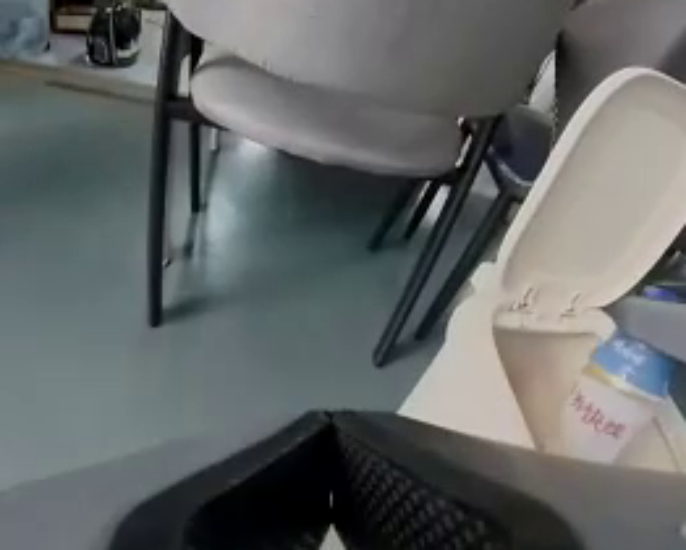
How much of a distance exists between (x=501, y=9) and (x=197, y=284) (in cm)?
72.1

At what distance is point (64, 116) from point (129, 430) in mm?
1116

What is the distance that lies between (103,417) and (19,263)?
1.336 ft

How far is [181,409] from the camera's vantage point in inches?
23.94

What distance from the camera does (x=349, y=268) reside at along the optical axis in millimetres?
950

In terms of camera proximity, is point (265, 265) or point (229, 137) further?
point (229, 137)

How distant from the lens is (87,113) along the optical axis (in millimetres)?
1135

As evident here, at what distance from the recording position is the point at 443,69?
30.3 centimetres

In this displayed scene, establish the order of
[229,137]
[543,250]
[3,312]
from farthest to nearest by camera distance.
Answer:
[229,137] → [3,312] → [543,250]

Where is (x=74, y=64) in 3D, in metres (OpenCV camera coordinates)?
(-1.753, -1.327, 2.034)

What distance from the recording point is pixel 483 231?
645mm

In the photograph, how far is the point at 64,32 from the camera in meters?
2.413

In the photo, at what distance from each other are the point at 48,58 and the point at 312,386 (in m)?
2.813

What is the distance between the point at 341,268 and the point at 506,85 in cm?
64.2

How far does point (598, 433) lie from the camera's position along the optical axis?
277 millimetres

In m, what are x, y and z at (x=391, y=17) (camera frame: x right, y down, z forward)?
(0.038, -0.193, 0.260)

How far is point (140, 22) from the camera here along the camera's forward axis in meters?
2.213

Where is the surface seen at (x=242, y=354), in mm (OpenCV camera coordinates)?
(-182, 148, 712)

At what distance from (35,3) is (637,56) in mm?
3158

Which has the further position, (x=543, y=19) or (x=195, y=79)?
(x=195, y=79)

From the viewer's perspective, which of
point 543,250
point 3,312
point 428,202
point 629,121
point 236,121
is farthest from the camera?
point 428,202

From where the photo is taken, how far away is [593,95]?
0.233 metres

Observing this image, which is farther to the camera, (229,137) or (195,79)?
(229,137)
